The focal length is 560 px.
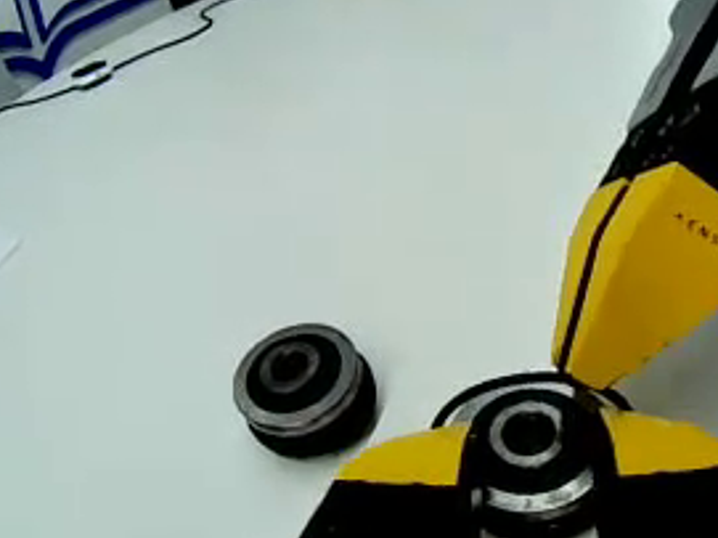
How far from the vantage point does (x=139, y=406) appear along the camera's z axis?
7.95 inches

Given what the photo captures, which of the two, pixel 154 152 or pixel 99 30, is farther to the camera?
pixel 99 30

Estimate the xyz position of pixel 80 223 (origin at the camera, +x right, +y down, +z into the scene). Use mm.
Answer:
(-189, -20, 344)

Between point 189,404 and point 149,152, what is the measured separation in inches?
10.57

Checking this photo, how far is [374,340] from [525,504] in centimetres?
9.1

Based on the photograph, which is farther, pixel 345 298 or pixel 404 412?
pixel 345 298

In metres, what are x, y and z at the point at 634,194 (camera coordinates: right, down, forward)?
(0.056, -0.014, 0.103)

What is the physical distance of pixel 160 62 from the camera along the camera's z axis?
0.682 meters

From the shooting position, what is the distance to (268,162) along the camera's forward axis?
1.099 ft

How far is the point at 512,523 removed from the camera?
0.118 m

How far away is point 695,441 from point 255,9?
0.871 meters

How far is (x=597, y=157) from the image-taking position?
24.5 centimetres

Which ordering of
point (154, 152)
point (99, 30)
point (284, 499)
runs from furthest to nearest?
point (99, 30) → point (154, 152) → point (284, 499)

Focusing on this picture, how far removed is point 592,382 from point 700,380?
2.35 inches

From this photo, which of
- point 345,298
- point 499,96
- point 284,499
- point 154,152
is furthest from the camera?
point 154,152

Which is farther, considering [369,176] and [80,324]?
[369,176]

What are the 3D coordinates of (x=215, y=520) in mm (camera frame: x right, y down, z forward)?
(-48, 76, 156)

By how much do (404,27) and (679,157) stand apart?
0.468m

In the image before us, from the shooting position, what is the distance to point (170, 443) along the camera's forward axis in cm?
18.4

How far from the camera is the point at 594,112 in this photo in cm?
28.0

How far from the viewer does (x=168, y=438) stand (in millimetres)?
186

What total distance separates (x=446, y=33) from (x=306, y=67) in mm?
130

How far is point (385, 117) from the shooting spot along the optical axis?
0.342 m
